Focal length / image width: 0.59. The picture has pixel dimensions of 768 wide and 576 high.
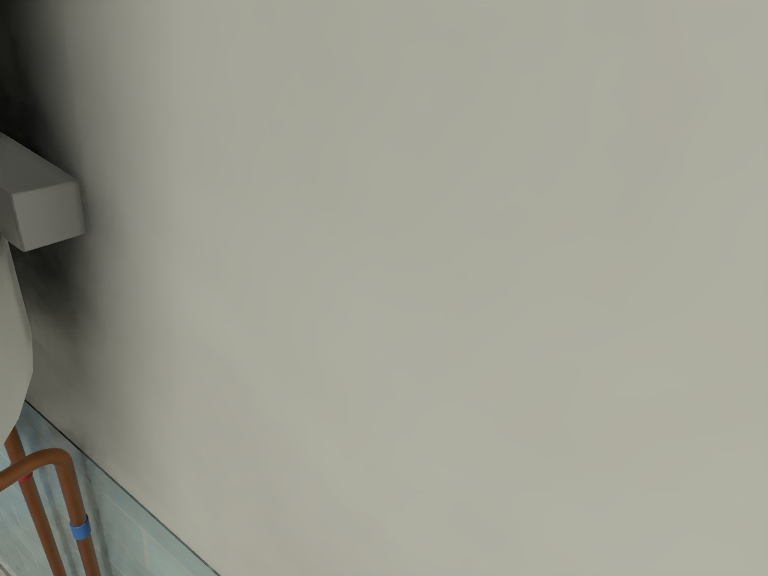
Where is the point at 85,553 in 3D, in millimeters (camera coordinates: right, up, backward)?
(-378, -336, -582)

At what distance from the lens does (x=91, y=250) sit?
1.054 feet

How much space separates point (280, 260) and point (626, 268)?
0.500 feet

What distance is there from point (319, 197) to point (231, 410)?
0.182 metres

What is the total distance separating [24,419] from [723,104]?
0.742m

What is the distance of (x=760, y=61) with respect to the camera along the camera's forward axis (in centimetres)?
11.3

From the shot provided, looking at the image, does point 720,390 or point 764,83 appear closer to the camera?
point 764,83

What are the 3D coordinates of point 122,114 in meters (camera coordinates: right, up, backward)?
(-0.139, 0.092, -0.245)

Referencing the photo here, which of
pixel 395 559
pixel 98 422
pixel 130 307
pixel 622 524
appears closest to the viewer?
pixel 622 524

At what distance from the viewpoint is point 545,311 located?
168 millimetres

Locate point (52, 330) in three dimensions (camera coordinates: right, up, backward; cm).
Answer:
(-30.1, -3.9, -41.8)

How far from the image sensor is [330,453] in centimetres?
27.3

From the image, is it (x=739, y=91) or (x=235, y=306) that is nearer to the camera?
(x=739, y=91)

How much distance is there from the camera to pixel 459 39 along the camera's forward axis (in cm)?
14.5

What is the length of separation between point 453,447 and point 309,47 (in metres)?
0.183

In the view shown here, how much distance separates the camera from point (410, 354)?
0.687ft

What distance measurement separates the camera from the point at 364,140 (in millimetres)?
177

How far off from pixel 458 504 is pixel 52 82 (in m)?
0.325

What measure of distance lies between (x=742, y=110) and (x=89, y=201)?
0.334m

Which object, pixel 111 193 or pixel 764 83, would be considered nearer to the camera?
pixel 764 83

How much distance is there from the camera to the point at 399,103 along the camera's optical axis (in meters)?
0.164

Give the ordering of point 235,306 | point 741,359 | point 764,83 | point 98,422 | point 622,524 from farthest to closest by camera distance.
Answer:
point 98,422
point 235,306
point 622,524
point 741,359
point 764,83

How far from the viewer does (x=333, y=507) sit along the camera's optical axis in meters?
0.295
